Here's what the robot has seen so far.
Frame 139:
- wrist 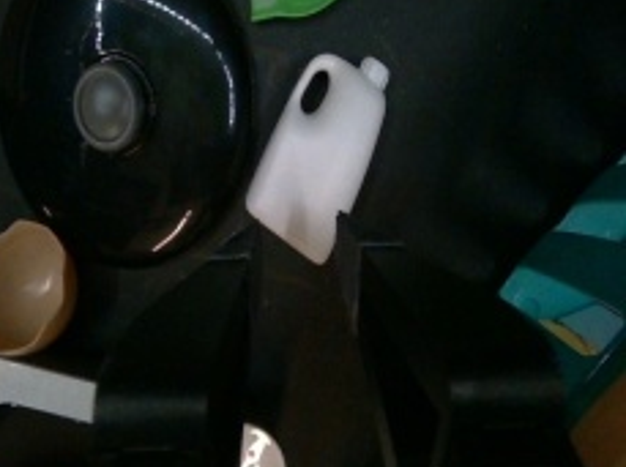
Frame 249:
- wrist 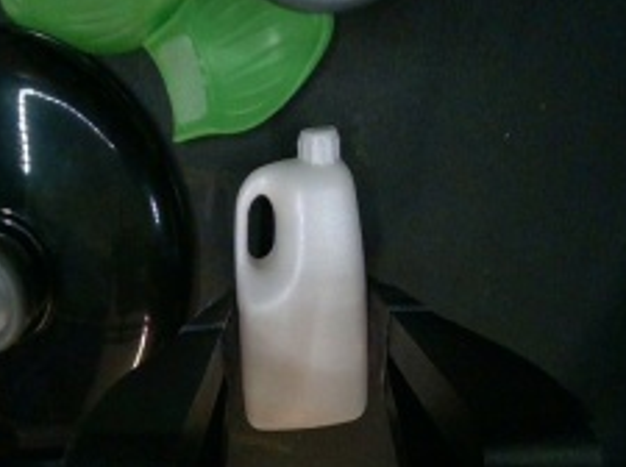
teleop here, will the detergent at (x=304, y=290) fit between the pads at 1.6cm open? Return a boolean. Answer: false
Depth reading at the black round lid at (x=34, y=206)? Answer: 13.5cm
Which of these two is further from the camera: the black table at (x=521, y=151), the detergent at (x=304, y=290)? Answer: the black table
